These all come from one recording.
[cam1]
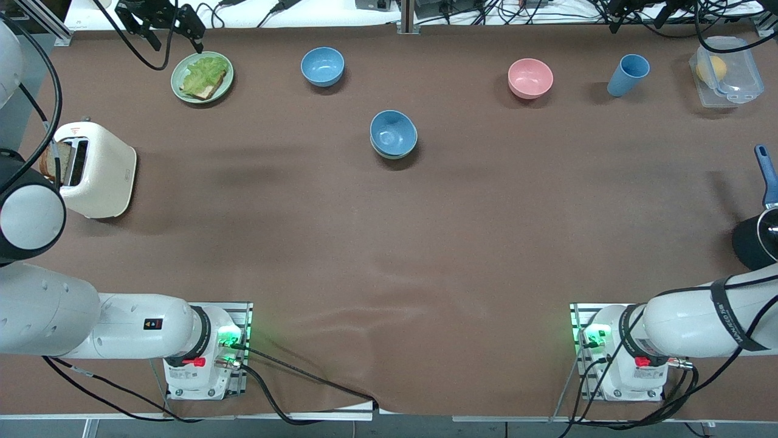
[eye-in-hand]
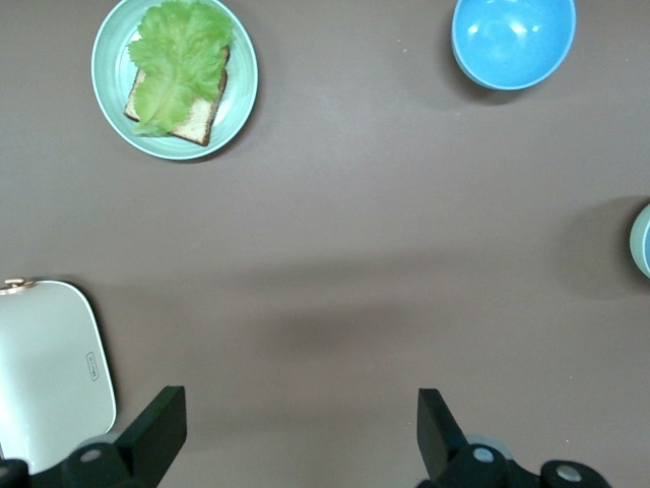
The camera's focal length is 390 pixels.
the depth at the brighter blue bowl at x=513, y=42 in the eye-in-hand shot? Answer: 47.3 centimeters
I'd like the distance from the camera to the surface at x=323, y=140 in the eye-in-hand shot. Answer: 49.9 centimeters
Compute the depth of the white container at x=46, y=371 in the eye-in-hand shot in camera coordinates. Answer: 42.9 centimeters
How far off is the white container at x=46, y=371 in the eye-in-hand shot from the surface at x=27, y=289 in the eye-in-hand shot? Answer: 12.6 centimeters
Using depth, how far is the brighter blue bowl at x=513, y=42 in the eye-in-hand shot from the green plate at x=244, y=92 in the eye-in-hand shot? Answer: 33.3 centimeters
